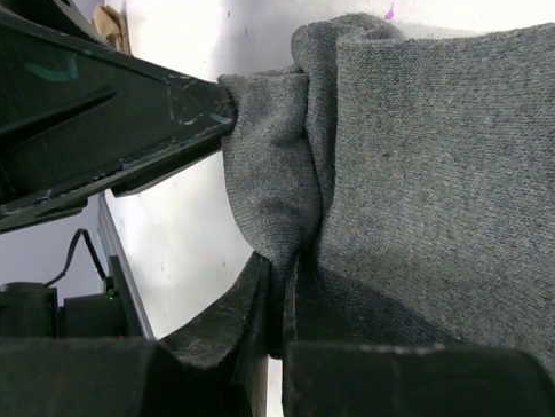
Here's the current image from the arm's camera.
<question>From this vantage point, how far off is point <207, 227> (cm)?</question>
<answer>The depth is 26.3 cm.</answer>
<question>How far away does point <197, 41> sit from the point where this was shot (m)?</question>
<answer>Roughly 0.263 m from the viewpoint.</answer>
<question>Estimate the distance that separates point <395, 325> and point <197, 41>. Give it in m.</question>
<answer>About 0.210 m apart.</answer>
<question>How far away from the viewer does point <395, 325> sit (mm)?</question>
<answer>Somewhere near 114 mm.</answer>
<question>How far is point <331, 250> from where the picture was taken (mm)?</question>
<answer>I'd estimate 133 mm.</answer>
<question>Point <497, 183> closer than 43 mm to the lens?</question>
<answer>no</answer>
